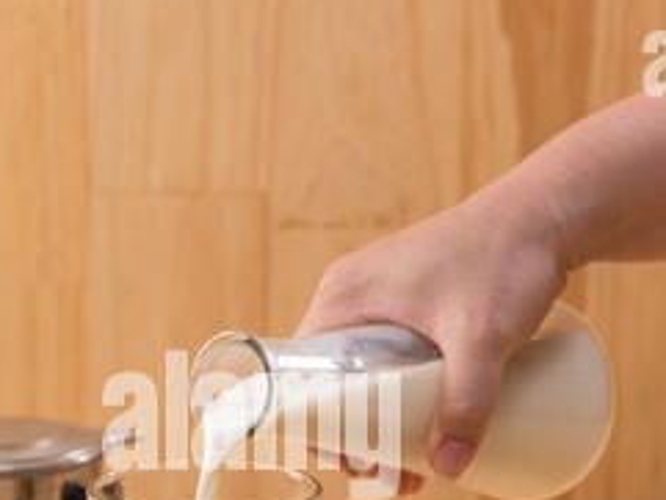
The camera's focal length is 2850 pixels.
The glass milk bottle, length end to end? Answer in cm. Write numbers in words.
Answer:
fourteen centimetres
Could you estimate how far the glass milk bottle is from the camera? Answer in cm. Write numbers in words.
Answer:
ninety-four centimetres
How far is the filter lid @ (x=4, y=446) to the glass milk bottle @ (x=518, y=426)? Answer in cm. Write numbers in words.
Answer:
twenty-eight centimetres
